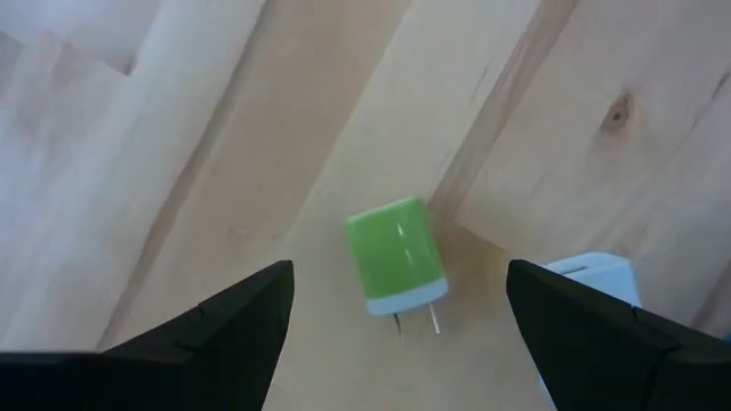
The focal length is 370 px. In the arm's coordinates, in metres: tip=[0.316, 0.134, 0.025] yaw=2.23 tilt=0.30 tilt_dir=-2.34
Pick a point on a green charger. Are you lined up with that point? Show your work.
Green charger: at (395, 257)
Spot straight below the gripper: (401, 264)
Gap right in the picture ≈ -0.002 m
Gap up in the picture ≈ 0.003 m
Picture right, in the arm's axes = (cos(yaw), sin(yaw)) = (cos(2.23), sin(2.23)) = (-0.612, 0.790)
Picture up, in the arm's axes = (-sin(yaw), cos(yaw)) = (-0.790, -0.612)
Move = gap right * picture right + gap up * picture up = -0.002 * (-0.612, 0.790) + 0.003 * (-0.790, -0.612) = (-0.001, -0.003) m
New position = tip + move = (0.316, 0.134) + (-0.001, -0.003) = (0.315, 0.131) m
Length of the move = sqrt((-0.001)^2 + (-0.003)^2) = 0.003 m
Lined up (within 0.02 m)? 0.003 < 0.02, so yes
